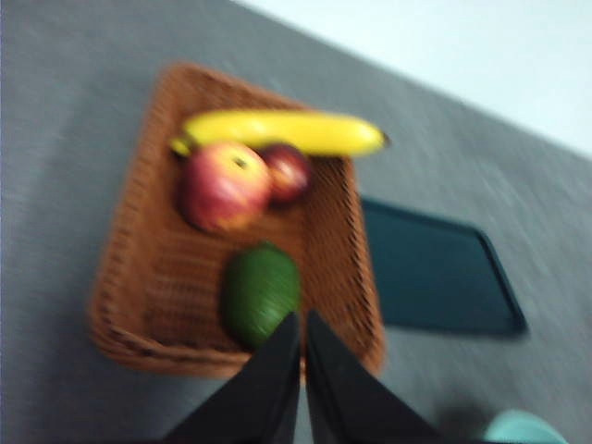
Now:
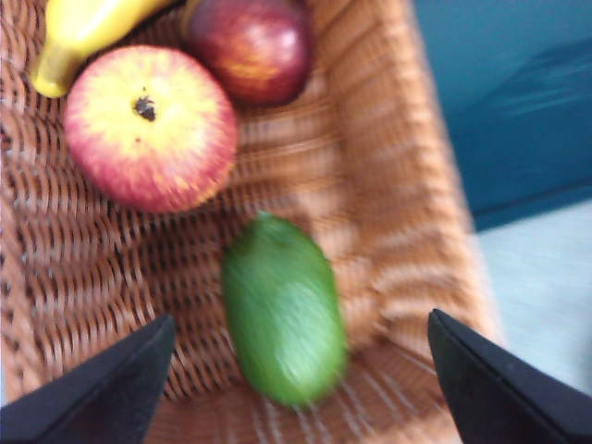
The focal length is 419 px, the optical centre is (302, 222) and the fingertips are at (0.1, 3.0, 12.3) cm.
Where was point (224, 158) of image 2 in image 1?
[259, 203]
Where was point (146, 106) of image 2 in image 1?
[240, 161]
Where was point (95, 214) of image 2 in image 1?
[170, 211]
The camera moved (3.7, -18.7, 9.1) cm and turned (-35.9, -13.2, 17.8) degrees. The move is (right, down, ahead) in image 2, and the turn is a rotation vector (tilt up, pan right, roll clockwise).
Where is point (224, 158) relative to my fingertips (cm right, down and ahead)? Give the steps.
In image 1: (259, 203)
Lens distortion: small
Without the rotation = (259, 203) rotated by (35.9, 13.2, -17.8) degrees = (305, -104)
Parallax in y = -104 - 158 = -262 px
Pixels from centre = -104 - 222 = -326 px
Depth = (focal length × move down - pixels from centre × move ahead) / parallax = (419 × (-18.7) - (-326) × 9.1) / (-262) = (-7835.3 - (-2966.6)) / (-262) = -4868.7 / (-262) = 18.6 cm
Right of the camera = (x - centre x) × depth / focal length = (224 - 302) × 18.6 / 419 = -3.5 cm
Down from the camera = (y - centre y) × depth / focal length = (158 - 222) × 18.6 / 419 = -2.8 cm
From the fingertips = (right, down, depth) - fingertips = (-3.5, -2.8, 18.6) - (0.1, 3.0, 12.3) = (-3.6, -5.8, 6.3) cm
Would closing now pinch that exact spot? no
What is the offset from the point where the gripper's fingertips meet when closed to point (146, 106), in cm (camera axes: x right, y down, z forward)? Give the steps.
In image 1: (240, 161)
Lens distortion: small
Without the rotation = (240, 161) rotated by (35.9, 13.2, -17.8) degrees = (262, -159)
Parallax in y = -159 - 106 = -265 px
Pixels from centre = -159 - 222 = -381 px
Depth = (focal length × move down - pixels from centre × move ahead) / parallax = (419 × (-18.7) - (-381) × 9.1) / (-265) = (-7835.3 - (-3467.1)) / (-265) = -4368.2 / (-265) = 16.5 cm
Right of the camera = (x - centre x) × depth / focal length = (146 - 302) × 16.5 / 419 = -6.1 cm
Down from the camera = (y - centre y) × depth / focal length = (106 - 222) × 16.5 / 419 = -4.6 cm
From the fingertips = (right, down, depth) - fingertips = (-6.1, -4.6, 16.5) - (0.1, 3.0, 12.3) = (-6.2, -7.6, 4.2) cm
Would closing now pinch that exact spot? no
